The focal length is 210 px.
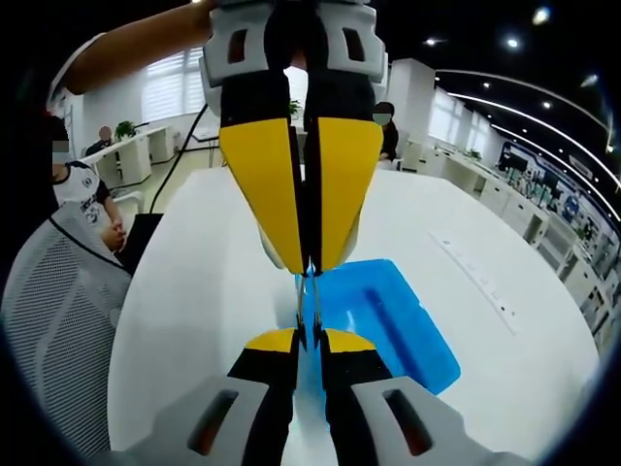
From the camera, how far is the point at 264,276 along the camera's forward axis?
26.7 centimetres

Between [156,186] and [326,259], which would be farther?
[156,186]

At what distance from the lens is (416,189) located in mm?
660

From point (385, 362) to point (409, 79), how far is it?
4.480m

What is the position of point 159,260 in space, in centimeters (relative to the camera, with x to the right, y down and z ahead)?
(-24.0, 3.8, 25.5)

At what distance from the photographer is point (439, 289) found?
27.5cm

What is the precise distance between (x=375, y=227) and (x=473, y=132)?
6342mm

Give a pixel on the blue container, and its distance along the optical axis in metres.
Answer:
[393,316], 0.221 metres

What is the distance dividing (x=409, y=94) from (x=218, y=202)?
4308 millimetres

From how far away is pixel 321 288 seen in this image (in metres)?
0.233

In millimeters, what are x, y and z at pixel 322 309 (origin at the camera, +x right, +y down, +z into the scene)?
(12, 86, 232)

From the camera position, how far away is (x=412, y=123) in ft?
11.183

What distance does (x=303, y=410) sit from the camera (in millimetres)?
135

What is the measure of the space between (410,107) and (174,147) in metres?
4.960

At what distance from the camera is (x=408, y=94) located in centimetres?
299.3

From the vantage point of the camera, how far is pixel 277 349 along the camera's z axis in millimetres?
80

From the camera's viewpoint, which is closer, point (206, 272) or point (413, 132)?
point (206, 272)

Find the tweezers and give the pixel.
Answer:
[301, 293]

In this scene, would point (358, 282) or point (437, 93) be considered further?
point (437, 93)
